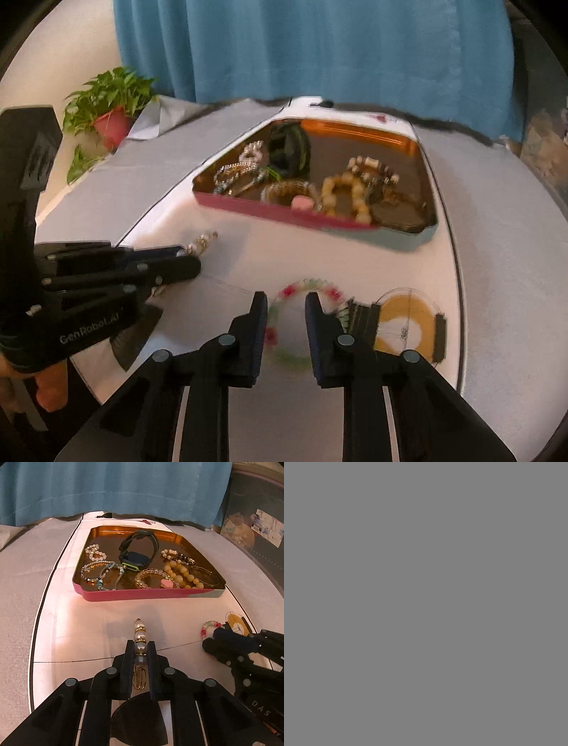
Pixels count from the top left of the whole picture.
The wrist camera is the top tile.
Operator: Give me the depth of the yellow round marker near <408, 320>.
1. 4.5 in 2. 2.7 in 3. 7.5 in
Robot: 1. 4.5 in
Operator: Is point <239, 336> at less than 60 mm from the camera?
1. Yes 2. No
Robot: 2. No
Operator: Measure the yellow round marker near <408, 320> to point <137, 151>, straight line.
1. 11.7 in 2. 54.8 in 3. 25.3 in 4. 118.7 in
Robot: 3. 25.3 in
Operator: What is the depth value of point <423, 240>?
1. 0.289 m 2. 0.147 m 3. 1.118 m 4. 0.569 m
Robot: 2. 0.147 m
